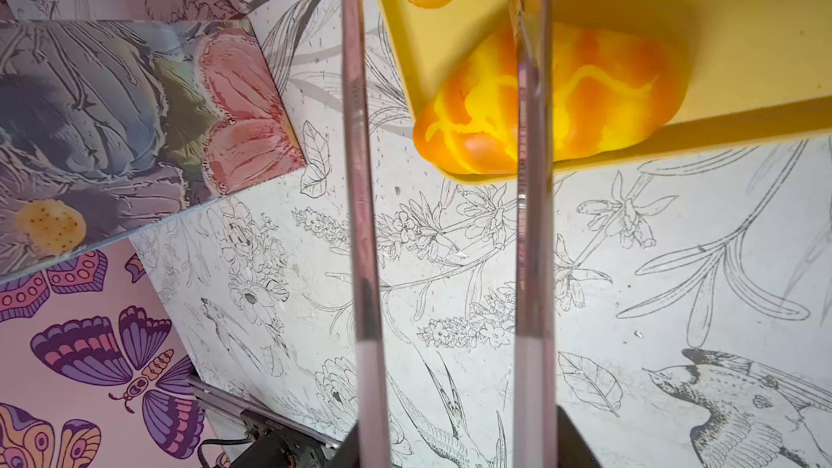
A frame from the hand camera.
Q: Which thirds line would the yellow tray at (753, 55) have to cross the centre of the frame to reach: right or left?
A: left
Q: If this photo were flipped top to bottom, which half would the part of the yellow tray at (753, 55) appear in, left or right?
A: right
